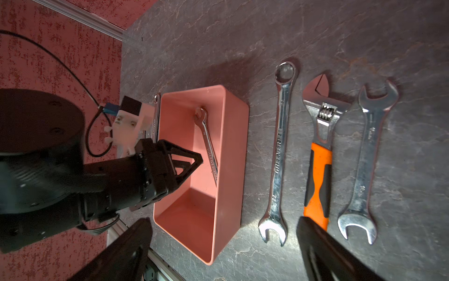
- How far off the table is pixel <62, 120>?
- ~0.235 metres
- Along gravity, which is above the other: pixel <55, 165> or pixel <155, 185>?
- pixel <55, 165>
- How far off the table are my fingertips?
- ~0.176 metres
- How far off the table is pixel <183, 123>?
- ~0.037 metres
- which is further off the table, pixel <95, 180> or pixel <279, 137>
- pixel <95, 180>
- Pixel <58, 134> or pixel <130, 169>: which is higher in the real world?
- pixel <58, 134>
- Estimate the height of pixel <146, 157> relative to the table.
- ~0.159 metres
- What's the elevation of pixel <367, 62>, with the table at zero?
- ~0.000 metres
